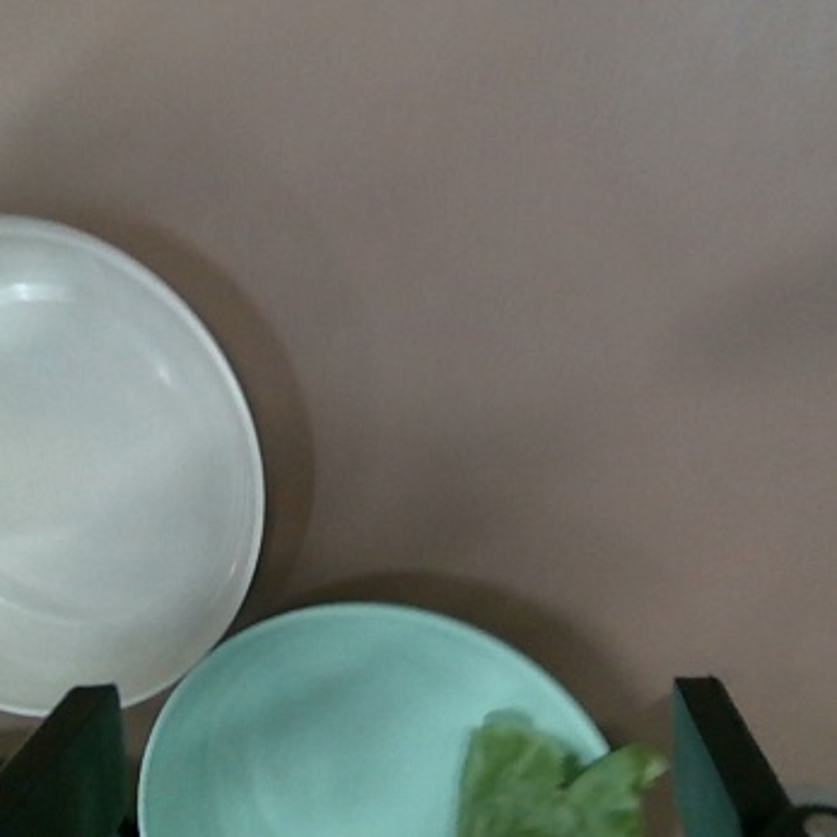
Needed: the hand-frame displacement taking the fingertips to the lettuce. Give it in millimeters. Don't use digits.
Right: forty-two millimetres; down: one hundred thirty-four millimetres; forward: one hundred sixty-five millimetres.
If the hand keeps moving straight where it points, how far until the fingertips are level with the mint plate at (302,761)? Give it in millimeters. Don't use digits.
Two hundred two millimetres.
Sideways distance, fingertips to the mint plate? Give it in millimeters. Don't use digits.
Left: fifty-three millimetres.
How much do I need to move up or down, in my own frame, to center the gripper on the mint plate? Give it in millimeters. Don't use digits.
Down: one hundred thirty-one millimetres.
